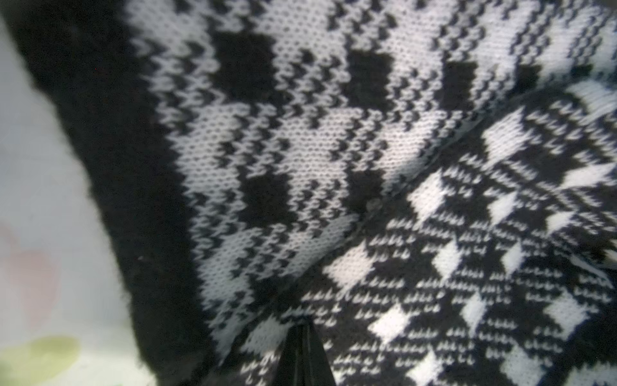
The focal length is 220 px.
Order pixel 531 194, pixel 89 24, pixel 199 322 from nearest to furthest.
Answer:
1. pixel 89 24
2. pixel 199 322
3. pixel 531 194

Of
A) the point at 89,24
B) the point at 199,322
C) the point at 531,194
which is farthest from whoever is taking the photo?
the point at 531,194

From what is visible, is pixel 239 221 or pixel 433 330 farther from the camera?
pixel 433 330

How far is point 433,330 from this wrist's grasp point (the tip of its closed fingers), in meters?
0.073

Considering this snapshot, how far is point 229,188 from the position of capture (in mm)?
73

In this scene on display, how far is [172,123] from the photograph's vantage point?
0.210ft

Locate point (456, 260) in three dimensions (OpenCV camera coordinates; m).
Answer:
(0.079, 0.026, 0.109)

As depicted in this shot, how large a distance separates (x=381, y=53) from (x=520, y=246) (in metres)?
0.128

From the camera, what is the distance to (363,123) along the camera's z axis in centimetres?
8.1

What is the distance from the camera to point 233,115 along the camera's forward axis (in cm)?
6.8

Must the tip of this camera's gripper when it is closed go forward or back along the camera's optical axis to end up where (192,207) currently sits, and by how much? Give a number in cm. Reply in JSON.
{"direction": "back", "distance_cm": 2.4}

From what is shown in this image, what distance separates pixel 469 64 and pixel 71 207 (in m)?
0.149

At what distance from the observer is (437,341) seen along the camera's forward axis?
11.6cm

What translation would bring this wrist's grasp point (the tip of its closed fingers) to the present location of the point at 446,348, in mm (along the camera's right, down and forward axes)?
(79, 22, 23)

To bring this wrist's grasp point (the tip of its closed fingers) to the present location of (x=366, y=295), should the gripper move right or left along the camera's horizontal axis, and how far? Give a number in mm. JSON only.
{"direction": "right", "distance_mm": 28}

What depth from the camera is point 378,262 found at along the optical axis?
3.66 inches

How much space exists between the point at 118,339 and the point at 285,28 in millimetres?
113

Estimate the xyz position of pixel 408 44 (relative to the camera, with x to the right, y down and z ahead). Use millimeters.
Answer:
(39, -55, 78)

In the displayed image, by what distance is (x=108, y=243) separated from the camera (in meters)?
0.068

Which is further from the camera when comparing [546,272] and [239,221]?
[546,272]

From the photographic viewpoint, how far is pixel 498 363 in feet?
0.400

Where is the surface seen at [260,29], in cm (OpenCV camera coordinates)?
(-1.2, -4.9, 6.3)

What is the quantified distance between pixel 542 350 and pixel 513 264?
4.7cm

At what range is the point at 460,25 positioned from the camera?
0.269ft

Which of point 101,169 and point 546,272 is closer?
point 101,169

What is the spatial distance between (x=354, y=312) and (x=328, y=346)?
0.017m

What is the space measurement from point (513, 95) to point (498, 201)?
0.149 ft
